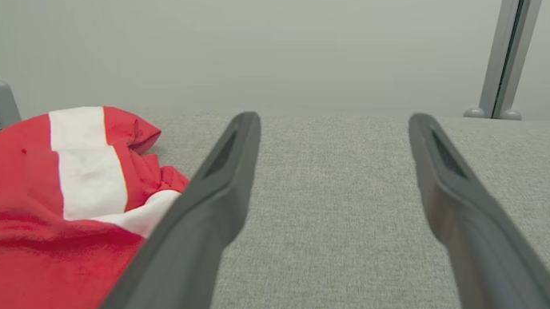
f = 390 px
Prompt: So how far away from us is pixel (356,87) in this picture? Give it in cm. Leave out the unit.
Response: 72.4

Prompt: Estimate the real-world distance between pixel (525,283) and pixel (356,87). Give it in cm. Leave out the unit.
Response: 69.1

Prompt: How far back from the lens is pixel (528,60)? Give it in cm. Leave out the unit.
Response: 62.6

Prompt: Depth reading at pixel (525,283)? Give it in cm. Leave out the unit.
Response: 5.9

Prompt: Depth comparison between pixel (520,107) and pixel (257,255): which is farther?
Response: pixel (520,107)

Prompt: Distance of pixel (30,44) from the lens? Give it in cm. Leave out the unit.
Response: 82.8

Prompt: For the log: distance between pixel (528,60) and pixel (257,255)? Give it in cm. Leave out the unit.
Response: 63.1

